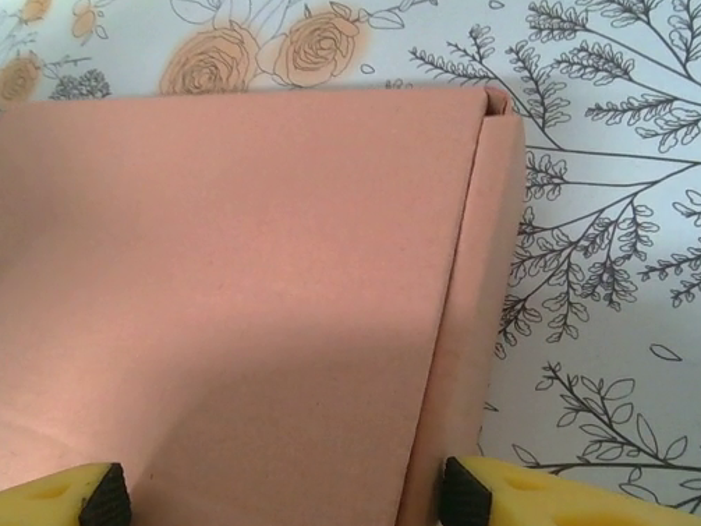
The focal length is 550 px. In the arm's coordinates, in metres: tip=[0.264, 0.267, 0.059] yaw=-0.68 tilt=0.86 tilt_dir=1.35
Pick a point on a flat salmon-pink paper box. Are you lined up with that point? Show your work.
Flat salmon-pink paper box: at (222, 281)
Spot straight below the gripper: (286, 486)
Offset right in the picture ≈ -0.014 m
Offset up in the picture ≈ 0.039 m
Picture right, in the arm's axes = (cos(yaw), sin(yaw)) = (cos(-0.68), sin(-0.68)) = (0.778, -0.629)
Picture up, in the arm's axes = (-sin(yaw), cos(yaw)) = (0.629, 0.778)
Move = offset right × picture right + offset up × picture up = -0.014 × (0.778, -0.629) + 0.039 × (0.629, 0.778) = (0.014, 0.039) m
Goal = tip + move = (0.264, 0.267) + (0.014, 0.039) = (0.278, 0.306) m
Length of the move = √(0.014² + 0.039²) = 0.041 m
Lined up (within 0.02 m)? 0.041 ≥ 0.02, so no
